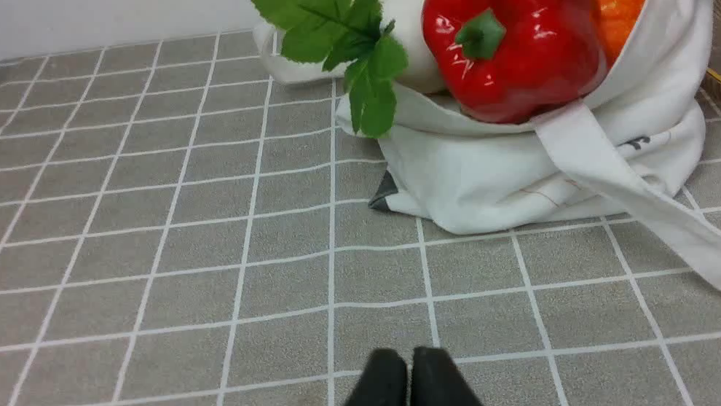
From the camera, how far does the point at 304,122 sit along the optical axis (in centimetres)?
45.4

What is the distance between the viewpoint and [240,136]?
0.452 m

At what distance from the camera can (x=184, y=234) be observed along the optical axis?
377 millimetres

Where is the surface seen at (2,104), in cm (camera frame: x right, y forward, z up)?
(-28.1, 54.0, 7.7)

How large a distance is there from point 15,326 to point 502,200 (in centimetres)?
25.4

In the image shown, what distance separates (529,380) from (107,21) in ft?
1.604

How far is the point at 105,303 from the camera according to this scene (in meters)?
0.343

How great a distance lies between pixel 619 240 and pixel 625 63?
0.282ft

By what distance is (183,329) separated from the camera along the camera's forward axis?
1.050 ft

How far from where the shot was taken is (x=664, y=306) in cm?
28.7

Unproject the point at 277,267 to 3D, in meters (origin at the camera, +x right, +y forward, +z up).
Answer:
(-0.043, 0.343, -0.034)

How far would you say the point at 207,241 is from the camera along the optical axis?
1.211 feet

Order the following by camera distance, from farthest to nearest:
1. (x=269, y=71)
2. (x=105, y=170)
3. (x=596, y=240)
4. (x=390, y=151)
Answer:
1. (x=269, y=71)
2. (x=105, y=170)
3. (x=390, y=151)
4. (x=596, y=240)

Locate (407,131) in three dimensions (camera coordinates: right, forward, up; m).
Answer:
(0.025, 0.347, 0.038)

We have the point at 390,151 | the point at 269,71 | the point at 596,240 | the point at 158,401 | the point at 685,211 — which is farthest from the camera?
the point at 269,71

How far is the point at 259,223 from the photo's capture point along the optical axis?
1.229 feet

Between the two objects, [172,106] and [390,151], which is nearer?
[390,151]

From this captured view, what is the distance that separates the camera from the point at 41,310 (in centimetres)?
34.6

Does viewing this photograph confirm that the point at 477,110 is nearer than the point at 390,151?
Yes

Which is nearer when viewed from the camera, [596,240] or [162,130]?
[596,240]

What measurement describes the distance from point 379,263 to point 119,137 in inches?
9.46

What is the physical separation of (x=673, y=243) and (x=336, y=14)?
7.06 inches

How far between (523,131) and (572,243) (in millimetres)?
64
